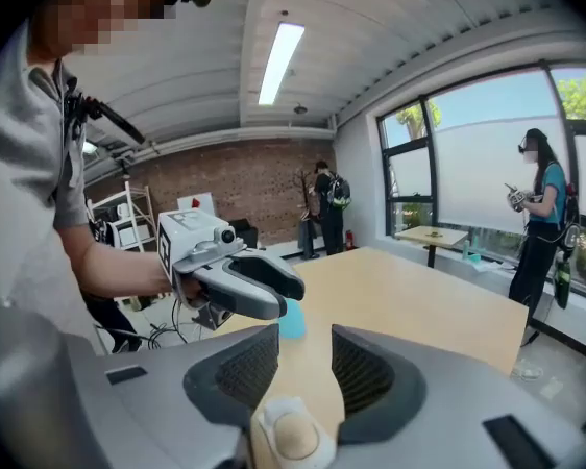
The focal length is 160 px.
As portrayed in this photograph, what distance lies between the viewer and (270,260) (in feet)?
0.675

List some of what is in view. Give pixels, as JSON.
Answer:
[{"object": "soap", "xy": [295, 435]}, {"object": "small white dish", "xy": [309, 467]}]

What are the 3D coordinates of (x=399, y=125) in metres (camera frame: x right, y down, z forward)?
(1.659, -1.787, 1.971)

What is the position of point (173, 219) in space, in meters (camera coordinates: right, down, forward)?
(-0.164, -0.024, 0.192)

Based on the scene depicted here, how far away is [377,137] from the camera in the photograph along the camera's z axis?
2316 mm

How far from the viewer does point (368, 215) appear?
8.895ft

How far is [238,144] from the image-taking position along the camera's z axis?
9.193ft

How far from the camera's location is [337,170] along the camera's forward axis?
335.4 cm

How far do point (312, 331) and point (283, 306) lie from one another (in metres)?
0.380

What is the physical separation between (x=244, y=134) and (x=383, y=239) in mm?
3017

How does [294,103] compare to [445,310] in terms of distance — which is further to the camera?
[294,103]

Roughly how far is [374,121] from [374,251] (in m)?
2.590

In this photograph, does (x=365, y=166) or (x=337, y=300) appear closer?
(x=337, y=300)

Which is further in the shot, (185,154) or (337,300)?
(185,154)

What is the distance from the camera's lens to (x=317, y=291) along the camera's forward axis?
0.649 metres

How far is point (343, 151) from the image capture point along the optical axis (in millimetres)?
2993

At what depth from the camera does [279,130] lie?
2611 mm

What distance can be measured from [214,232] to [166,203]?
11.042ft
